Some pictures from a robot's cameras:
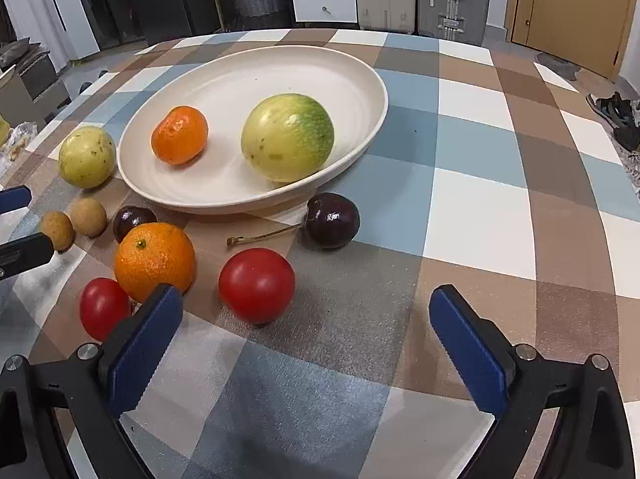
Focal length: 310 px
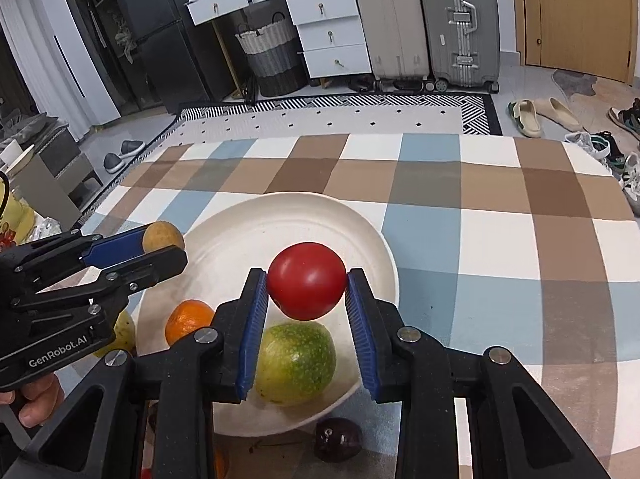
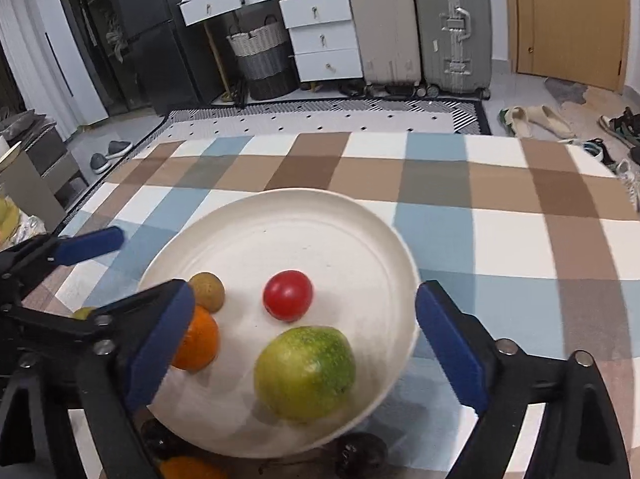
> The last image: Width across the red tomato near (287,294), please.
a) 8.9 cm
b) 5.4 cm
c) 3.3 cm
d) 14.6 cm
c
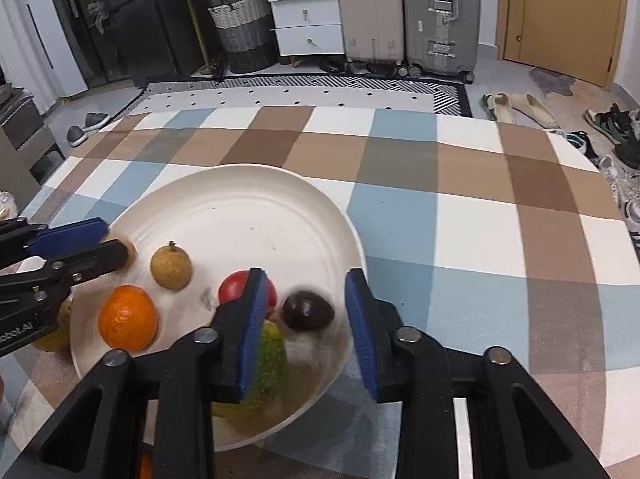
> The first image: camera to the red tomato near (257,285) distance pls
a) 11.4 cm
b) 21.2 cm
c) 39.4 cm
a
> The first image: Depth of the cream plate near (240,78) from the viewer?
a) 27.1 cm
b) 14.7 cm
a
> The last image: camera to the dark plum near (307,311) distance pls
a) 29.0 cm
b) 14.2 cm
b
